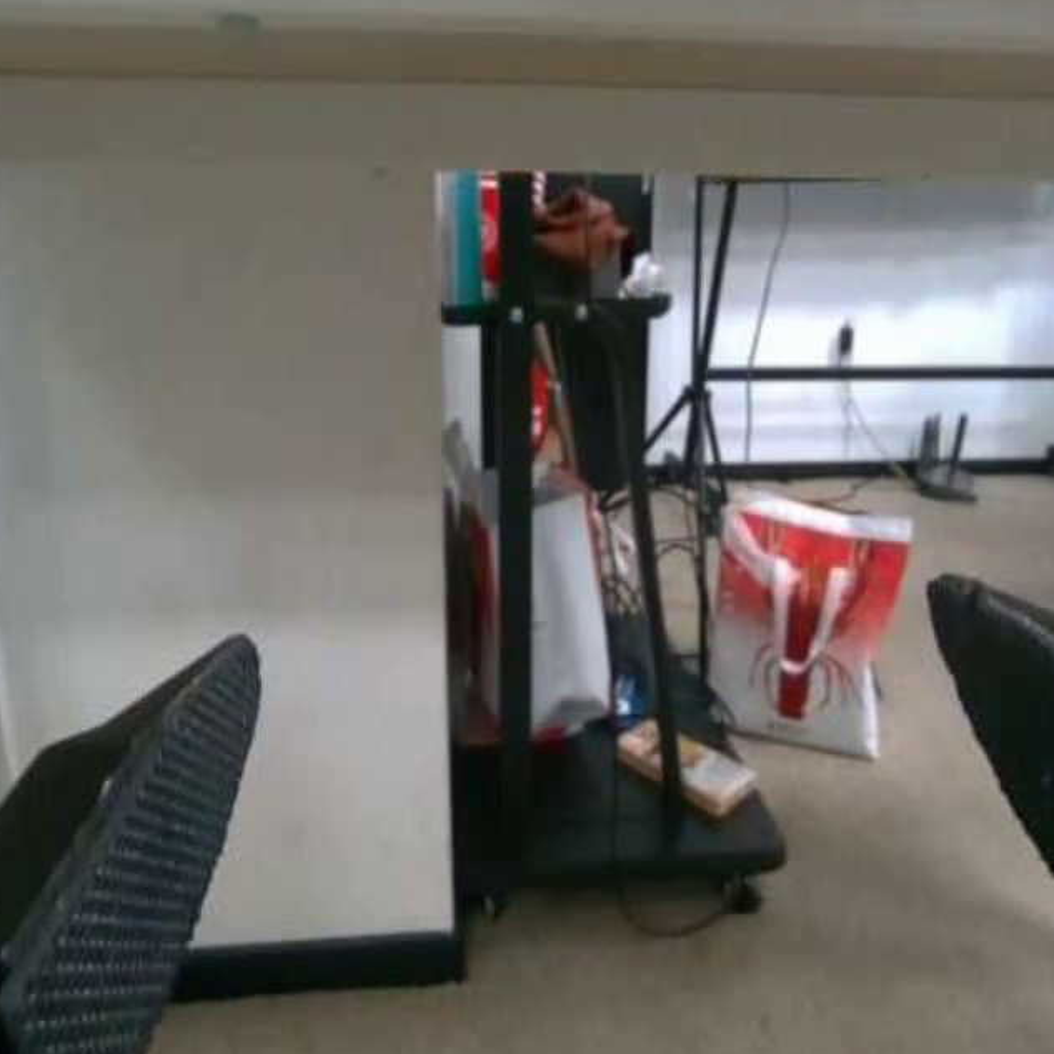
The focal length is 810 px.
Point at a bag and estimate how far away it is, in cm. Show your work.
Pixel: (806, 576)
Opposite edges: (715, 611), (880, 636)
Size in the image = √((880 − 715)² + (636 − 611)²) = 167 px
Physical size ≈ 25.4 cm
Depth = focal length × physical size ÷ size in the image = 810 × 25.4 ÷ 167 = 123.2 cm
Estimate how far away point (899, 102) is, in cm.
61.7
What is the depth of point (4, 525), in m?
0.752
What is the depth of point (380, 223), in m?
0.731
